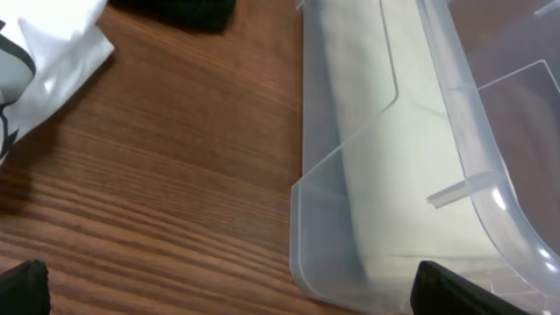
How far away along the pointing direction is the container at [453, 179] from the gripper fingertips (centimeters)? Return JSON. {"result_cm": 4.9}
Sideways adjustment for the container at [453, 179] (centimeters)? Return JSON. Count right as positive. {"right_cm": 8.2}
